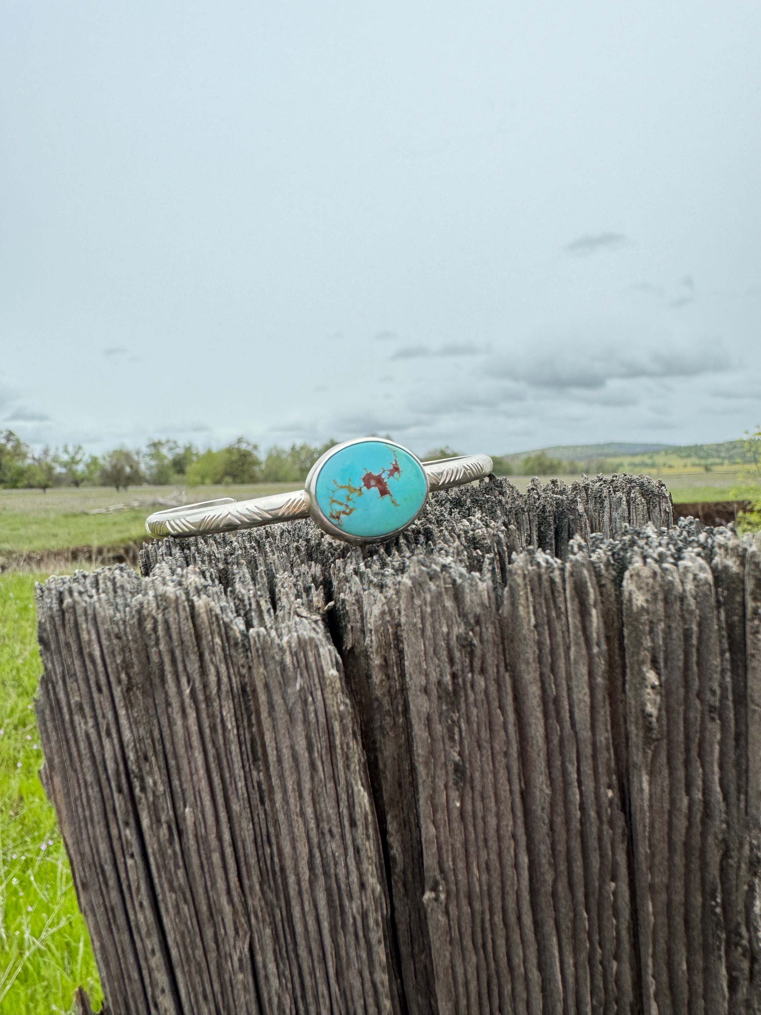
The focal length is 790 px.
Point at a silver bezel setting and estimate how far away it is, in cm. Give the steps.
Position in the image: (327, 521)
Edges: (309, 513), (422, 466)
Apparent span = sqrt((422 - 309)**2 + (513 - 466)**2) = 122 px
True span ~ 2.1 cm
Depth = focal length * true span / apparent span = 790 * 2.1 / 122 = 13.6 cm
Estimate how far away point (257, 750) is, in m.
0.10
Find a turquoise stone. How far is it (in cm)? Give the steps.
Position in the image: (370, 488)
Edges: (315, 495), (425, 482)
Apparent span = sqrt((425 - 315)**2 + (495 - 482)**2) = 111 px
True span ~ 1.9 cm
Depth = focal length * true span / apparent span = 790 * 1.9 / 111 = 13.5 cm
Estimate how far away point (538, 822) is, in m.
0.10
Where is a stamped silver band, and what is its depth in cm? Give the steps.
Position in the image: (294, 502)
Edges: (145, 527), (489, 466)
Apparent span = sqrt((489 - 145)**2 + (527 - 466)**2) = 349 px
True span ~ 6.5 cm
Depth = focal length * true span / apparent span = 790 * 6.5 / 349 = 14.7 cm
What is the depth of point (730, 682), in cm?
9.1
